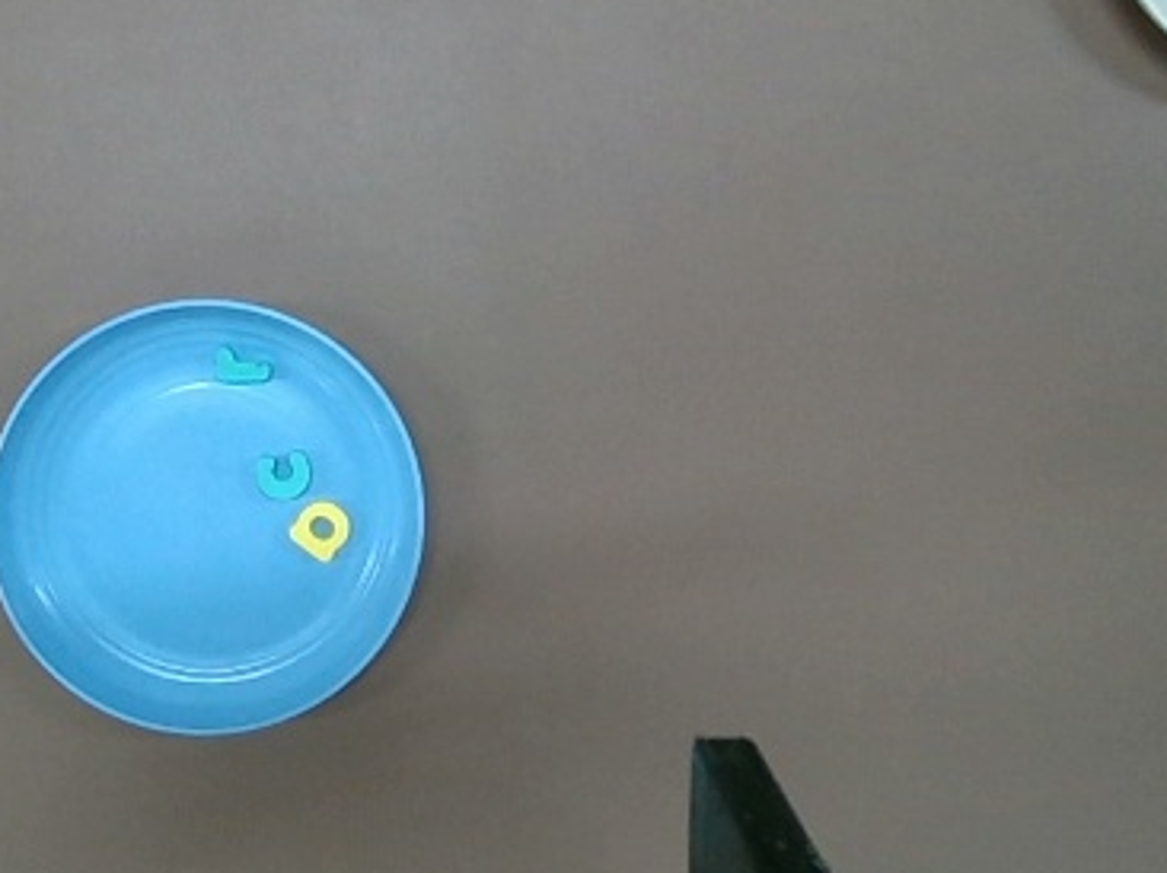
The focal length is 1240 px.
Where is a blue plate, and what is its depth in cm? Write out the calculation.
Position in the image: (202, 482)
Opposite edges: (205, 301), (205, 734)
Apparent size = 734 − 301 = 433 px
Physical size ≈ 19.8 cm
Distance = focal length × physical size ÷ apparent size = 1240 × 19.8 ÷ 433 = 56.7 cm
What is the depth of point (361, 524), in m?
0.57
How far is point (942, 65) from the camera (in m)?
0.59
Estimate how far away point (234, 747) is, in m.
0.58
